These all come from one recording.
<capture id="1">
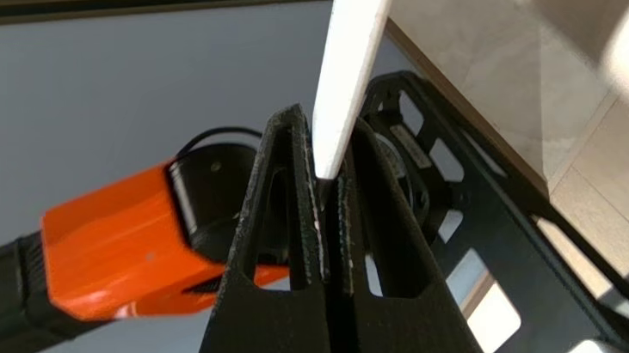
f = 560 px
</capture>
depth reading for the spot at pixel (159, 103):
105.0 cm
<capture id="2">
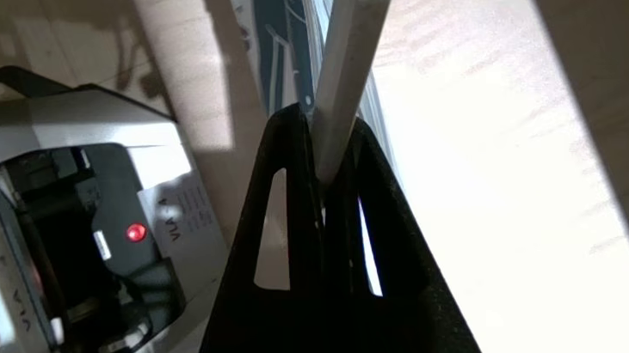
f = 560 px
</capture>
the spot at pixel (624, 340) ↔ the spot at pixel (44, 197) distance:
66.9 cm
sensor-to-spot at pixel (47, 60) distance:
97.6 cm
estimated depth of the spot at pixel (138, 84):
99.4 cm
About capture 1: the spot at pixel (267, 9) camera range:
133.9 cm
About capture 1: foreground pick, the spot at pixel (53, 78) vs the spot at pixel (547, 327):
The spot at pixel (547, 327)
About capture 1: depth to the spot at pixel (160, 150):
98.0 cm
